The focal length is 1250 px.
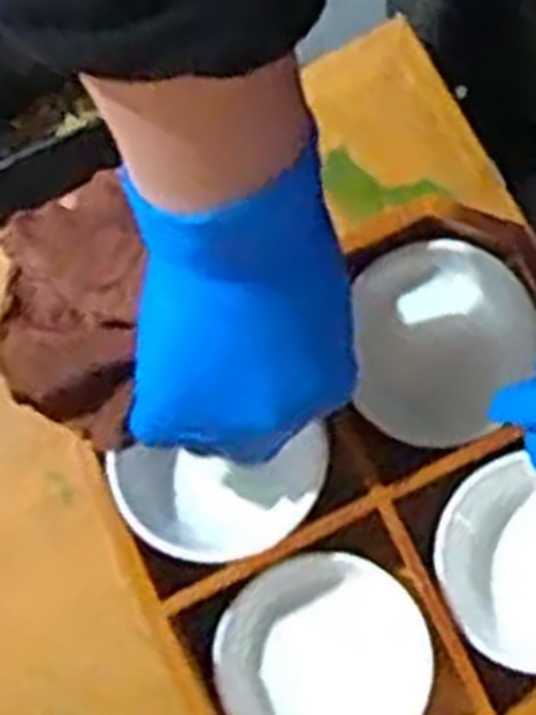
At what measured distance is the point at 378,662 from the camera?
20.84 inches

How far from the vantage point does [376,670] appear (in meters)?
0.531

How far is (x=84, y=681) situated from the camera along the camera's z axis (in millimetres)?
561

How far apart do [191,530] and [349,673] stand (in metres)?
0.091

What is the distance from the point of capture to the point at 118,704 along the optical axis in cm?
55.7

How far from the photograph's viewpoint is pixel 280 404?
44.0 cm

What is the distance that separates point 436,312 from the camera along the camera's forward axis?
0.543 meters

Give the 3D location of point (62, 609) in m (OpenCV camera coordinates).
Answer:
(-0.088, 0.109, 0.563)

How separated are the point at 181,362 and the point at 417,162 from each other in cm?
18.3

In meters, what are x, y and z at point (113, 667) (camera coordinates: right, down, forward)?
(-0.066, 0.133, 0.558)

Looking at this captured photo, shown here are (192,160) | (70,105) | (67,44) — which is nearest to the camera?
(67,44)

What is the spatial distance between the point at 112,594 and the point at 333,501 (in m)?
0.115

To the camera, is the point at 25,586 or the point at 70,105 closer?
the point at 25,586

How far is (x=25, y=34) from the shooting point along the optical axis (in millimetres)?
319

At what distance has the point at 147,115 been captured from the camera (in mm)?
375

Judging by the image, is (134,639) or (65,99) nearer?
(134,639)

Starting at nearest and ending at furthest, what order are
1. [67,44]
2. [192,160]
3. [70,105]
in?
[67,44] < [192,160] < [70,105]

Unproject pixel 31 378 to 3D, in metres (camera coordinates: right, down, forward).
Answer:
(-0.085, 0.007, 0.466)

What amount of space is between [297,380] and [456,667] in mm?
144

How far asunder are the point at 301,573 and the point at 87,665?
0.108 meters

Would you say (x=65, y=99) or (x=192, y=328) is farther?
(x=65, y=99)

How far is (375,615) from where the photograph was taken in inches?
20.52

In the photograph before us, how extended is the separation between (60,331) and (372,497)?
138 mm
